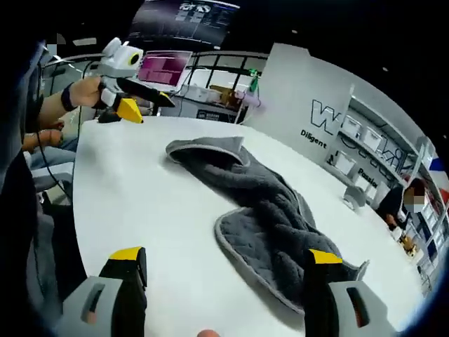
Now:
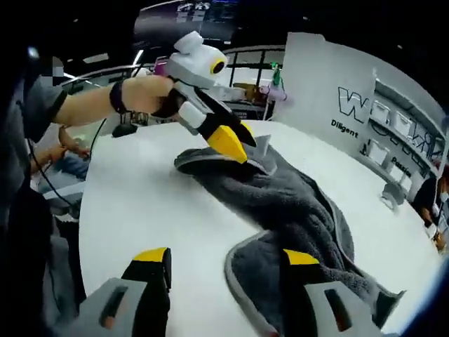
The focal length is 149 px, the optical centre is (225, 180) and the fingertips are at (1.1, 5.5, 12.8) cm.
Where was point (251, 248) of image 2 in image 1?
[233, 218]
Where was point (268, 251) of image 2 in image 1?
[248, 222]
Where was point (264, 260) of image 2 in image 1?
[246, 227]
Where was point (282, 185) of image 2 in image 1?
[256, 173]
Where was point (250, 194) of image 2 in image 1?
[230, 177]
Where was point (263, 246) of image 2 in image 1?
[243, 218]
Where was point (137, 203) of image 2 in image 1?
[130, 180]
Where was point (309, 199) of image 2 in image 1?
[277, 182]
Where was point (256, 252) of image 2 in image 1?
[238, 221]
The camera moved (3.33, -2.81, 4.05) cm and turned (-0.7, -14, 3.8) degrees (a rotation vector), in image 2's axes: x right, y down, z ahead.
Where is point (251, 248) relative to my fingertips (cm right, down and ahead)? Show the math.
In image 1: (233, 218)
Lens distortion: too large to triangulate
Depth ≈ 14.9 cm
Right of the camera ≈ 2.8 cm
Down from the camera ≈ 7.4 cm
Offset = (right, down, depth) - fingertips = (2.8, 7.4, 14.9) - (1.1, 5.5, 12.8) = (1.7, 1.9, 2.1) cm
Would the fingertips close on that exact spot? no
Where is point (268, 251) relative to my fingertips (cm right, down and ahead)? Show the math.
In image 1: (248, 222)
Lens distortion: too large to triangulate
Depth ≈ 14.6 cm
Right of the camera ≈ 4.7 cm
Down from the camera ≈ 7.8 cm
Offset = (right, down, depth) - fingertips = (4.7, 7.8, 14.6) - (1.1, 5.5, 12.8) = (3.6, 2.3, 1.8) cm
Would the fingertips close on that exact spot? no
